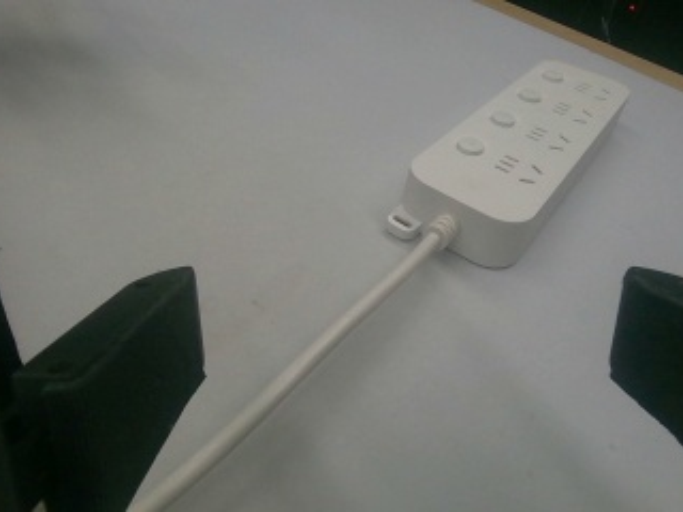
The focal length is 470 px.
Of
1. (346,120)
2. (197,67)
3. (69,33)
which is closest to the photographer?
(346,120)

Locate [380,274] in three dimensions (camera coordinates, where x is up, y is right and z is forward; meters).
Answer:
(-0.009, 0.019, 0.221)

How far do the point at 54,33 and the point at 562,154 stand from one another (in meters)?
0.401

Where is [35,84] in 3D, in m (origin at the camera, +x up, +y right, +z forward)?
(0.119, -0.211, 0.324)

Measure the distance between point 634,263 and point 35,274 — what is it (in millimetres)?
291

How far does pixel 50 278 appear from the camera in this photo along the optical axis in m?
0.205

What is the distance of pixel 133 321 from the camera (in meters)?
0.070

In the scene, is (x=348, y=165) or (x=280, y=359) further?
(x=348, y=165)

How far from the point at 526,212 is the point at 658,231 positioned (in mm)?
107

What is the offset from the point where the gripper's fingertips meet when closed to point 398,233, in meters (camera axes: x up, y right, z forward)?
(0.018, 0.017, 0.122)

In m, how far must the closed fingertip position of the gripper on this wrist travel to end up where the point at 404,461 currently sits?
0.081

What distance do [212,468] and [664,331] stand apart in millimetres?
123

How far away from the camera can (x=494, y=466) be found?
0.530ft

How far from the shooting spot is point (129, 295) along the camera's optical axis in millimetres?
79

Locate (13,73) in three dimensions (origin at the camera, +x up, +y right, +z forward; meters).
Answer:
(0.130, -0.232, 0.332)

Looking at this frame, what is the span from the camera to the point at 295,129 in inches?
12.04

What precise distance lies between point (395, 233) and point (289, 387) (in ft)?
0.349

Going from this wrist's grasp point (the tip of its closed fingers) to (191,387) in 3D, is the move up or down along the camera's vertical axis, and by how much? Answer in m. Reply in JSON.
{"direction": "down", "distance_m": 0.018}

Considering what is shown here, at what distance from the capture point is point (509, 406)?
17.8 cm

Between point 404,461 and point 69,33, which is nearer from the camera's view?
point 404,461

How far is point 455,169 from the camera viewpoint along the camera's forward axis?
231 mm

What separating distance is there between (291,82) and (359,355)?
9.53 inches

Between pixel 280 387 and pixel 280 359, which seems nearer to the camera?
pixel 280 387

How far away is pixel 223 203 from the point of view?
24.9 cm

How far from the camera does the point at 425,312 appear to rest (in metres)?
0.207

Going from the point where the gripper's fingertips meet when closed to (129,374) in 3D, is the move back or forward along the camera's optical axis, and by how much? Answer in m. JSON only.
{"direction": "back", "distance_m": 0.046}

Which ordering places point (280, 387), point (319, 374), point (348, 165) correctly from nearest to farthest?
point (280, 387), point (319, 374), point (348, 165)
